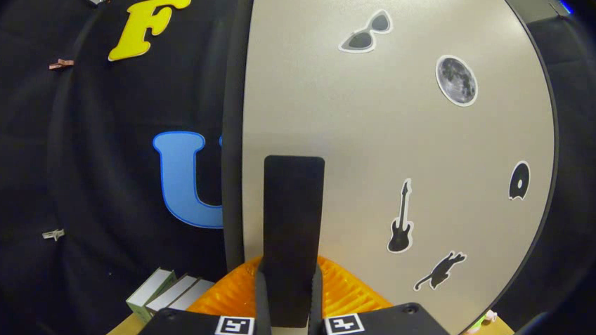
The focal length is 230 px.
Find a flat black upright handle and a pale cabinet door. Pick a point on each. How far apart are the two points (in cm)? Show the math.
Flat black upright handle: pixel (294, 213), depth ≈ 10.9 cm
Pale cabinet door: pixel (396, 129), depth ≈ 13.7 cm
Offset in the image plane ≈ 8.5 cm
Depth offset = 13.7 - 10.9 = 2.8 cm
Total distance = √(offset in the image plane² + depth offset²) = √(8.5² + 2.8²) = 8.9 cm
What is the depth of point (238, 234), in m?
0.145
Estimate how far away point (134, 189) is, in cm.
55.3
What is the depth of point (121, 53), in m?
0.549
